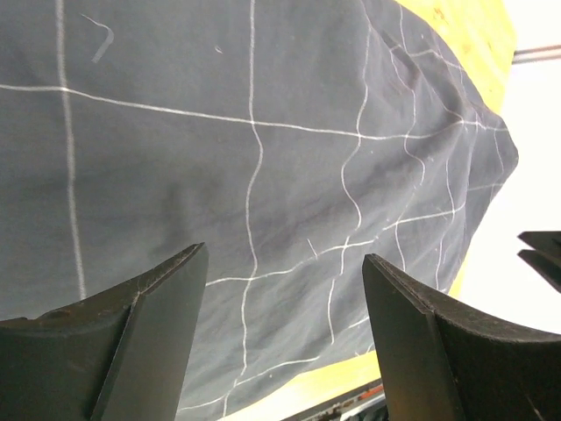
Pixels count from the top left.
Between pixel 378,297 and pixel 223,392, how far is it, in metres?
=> 0.160
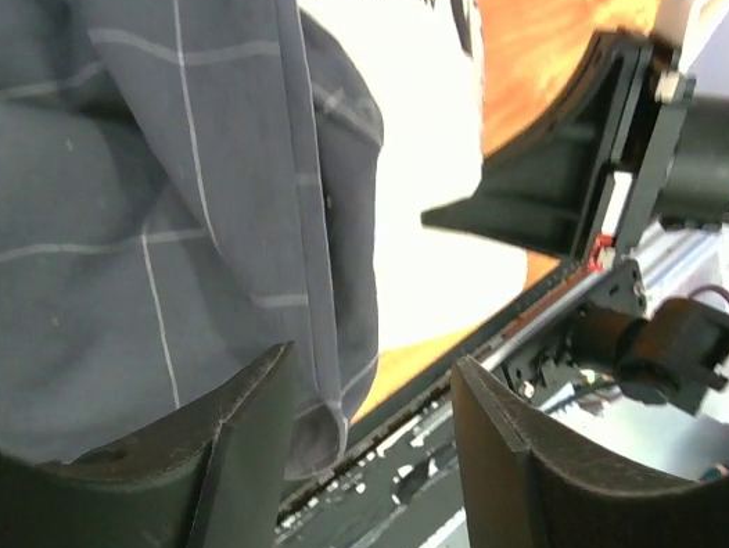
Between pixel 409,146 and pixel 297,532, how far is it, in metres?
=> 0.317
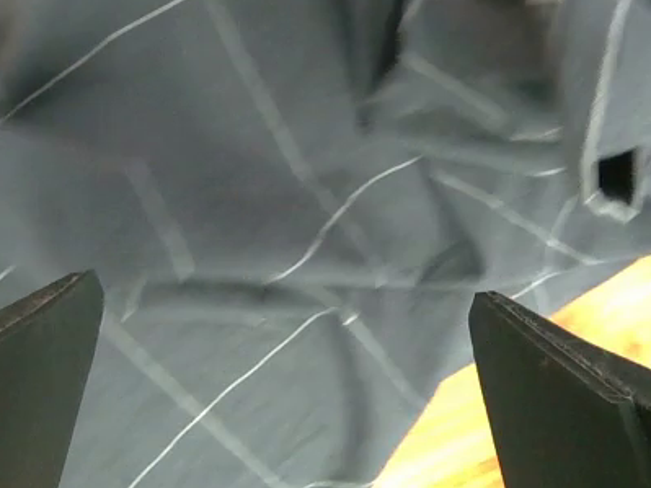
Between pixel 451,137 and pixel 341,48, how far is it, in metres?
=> 0.058
